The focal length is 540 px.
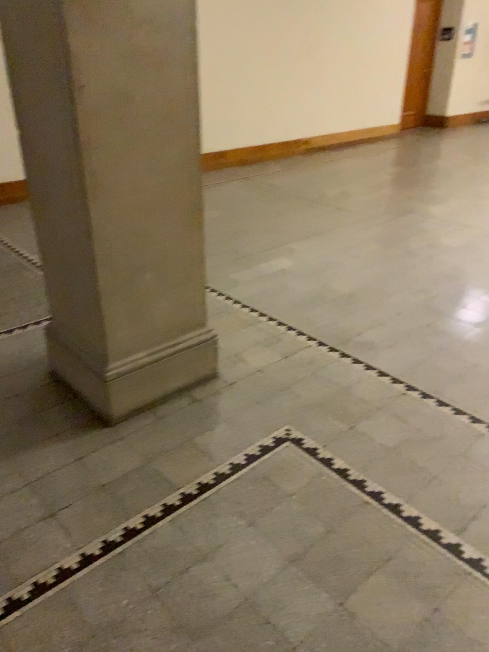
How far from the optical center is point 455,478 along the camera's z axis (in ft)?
6.76

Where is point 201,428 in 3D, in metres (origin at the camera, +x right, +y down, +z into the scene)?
(-0.18, 0.47, 2.34)

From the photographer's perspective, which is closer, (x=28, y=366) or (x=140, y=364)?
(x=140, y=364)

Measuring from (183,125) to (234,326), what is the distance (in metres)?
1.35

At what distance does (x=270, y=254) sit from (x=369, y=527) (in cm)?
264

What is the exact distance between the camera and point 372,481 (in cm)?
205

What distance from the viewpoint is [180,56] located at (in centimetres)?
195

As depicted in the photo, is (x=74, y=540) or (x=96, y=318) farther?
(x=96, y=318)

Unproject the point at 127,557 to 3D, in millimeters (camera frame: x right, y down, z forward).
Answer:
(-374, 769, 1738)

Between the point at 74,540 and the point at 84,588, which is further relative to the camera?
the point at 74,540

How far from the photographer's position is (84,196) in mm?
2055

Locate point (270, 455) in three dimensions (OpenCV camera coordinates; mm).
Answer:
(107, 555, 2188)

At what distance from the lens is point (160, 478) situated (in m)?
2.06

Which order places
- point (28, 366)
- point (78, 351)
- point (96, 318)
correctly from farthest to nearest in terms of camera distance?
1. point (28, 366)
2. point (78, 351)
3. point (96, 318)

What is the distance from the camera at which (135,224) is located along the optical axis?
2104mm

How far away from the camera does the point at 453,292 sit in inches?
142

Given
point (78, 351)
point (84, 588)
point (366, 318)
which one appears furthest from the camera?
point (366, 318)

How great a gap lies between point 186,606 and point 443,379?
1673 mm

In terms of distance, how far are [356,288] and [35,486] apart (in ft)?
7.89

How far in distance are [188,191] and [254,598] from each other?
150 centimetres

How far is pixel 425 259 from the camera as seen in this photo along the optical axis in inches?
163

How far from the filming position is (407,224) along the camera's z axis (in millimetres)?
4844

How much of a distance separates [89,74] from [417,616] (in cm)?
197
